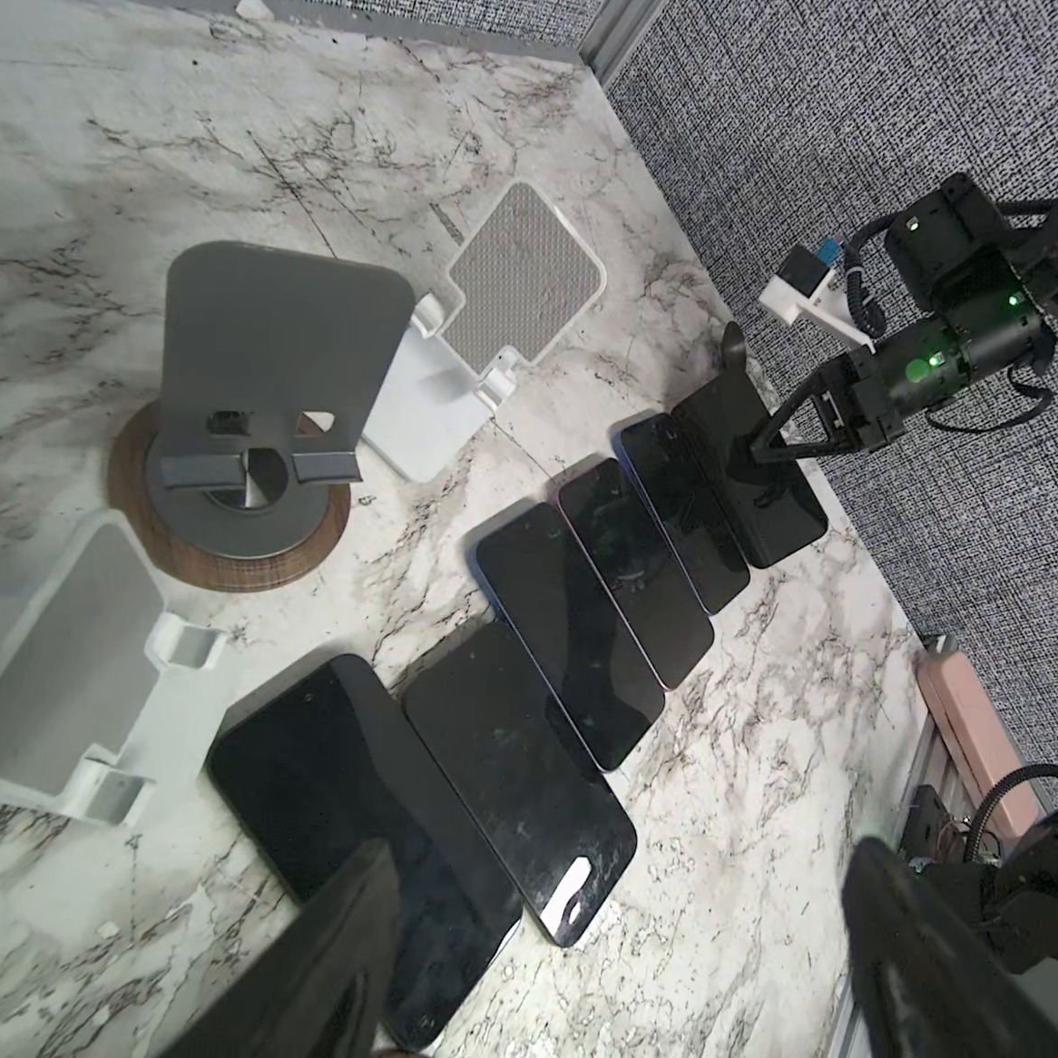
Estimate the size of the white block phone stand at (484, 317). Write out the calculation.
True size: about 14.9 cm
Endpoints: (372, 445), (568, 223)
Size in pixels = sqrt((568 - 372)^2 + (445 - 223)^2) = 296 px
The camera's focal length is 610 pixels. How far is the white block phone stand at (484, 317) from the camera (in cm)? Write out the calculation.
Depth = focal length * true size / size in pixels = 610 * 14.9 / 296 = 30.7 cm
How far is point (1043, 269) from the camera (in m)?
0.383
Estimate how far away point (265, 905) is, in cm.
23.7
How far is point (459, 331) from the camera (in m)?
0.335
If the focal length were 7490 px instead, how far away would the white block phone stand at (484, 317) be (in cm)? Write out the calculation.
Depth = focal length * true size / size in pixels = 7490 * 14.9 / 296 = 377.0 cm
